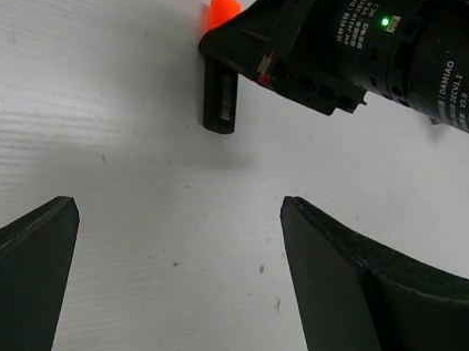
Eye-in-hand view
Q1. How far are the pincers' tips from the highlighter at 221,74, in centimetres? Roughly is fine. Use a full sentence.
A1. The highlighter at 221,74 sits 16cm from the gripper's fingertips.

